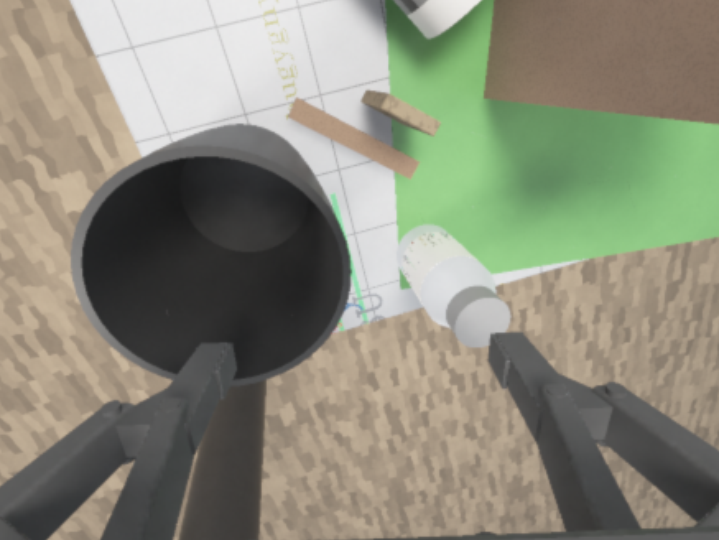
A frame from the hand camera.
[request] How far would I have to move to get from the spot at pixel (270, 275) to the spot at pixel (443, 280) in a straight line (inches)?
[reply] Approximately 4 inches
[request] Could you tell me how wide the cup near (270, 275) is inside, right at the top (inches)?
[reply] Approximately 3 inches
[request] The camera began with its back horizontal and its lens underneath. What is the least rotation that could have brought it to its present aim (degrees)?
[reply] Approximately 27°
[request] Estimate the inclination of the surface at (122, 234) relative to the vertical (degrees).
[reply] Approximately 2°
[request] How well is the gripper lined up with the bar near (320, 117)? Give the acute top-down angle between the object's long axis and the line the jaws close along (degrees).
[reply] Approximately 29°
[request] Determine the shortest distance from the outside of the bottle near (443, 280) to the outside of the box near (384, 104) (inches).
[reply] Approximately 3 inches
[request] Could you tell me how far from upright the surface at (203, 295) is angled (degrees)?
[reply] Approximately 3°
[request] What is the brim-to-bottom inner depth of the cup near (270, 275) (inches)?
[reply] Approximately 5 inches
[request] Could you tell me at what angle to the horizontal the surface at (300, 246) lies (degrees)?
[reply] Approximately 86°
